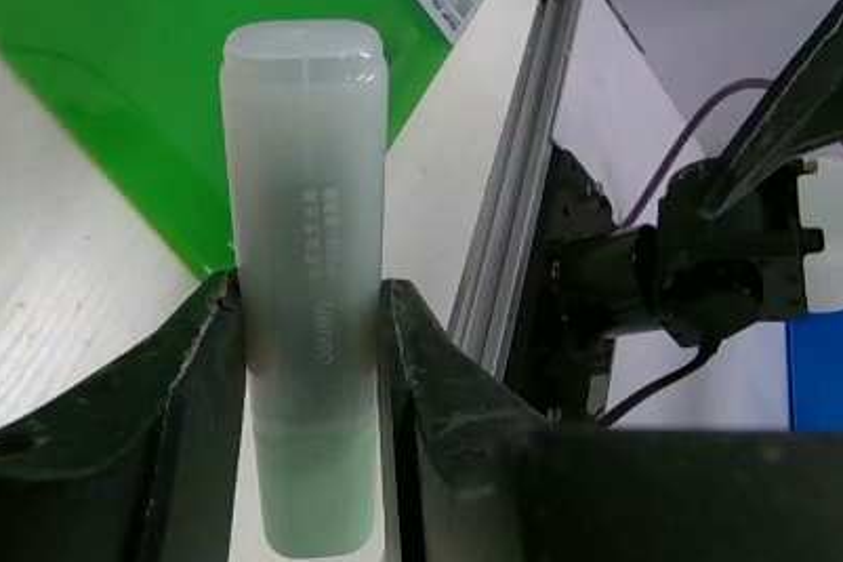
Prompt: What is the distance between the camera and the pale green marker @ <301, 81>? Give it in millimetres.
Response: About 113 millimetres.

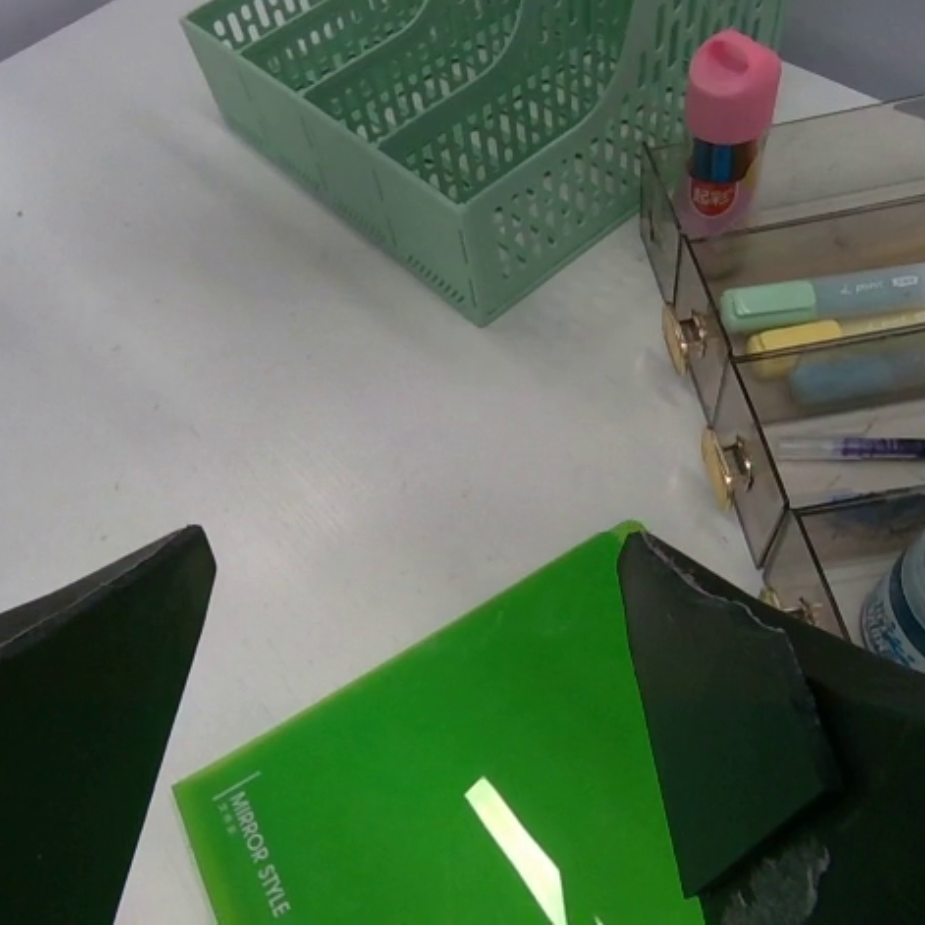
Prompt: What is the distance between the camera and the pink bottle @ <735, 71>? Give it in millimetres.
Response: About 353 millimetres.

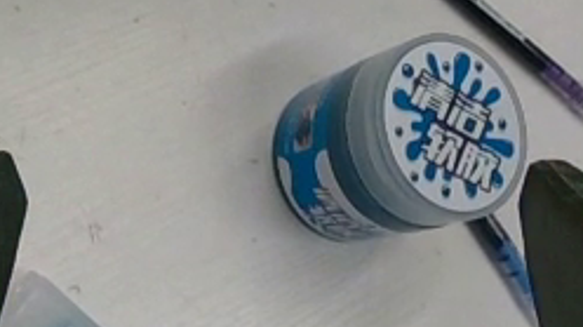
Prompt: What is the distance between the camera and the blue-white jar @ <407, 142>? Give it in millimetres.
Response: About 297 millimetres.

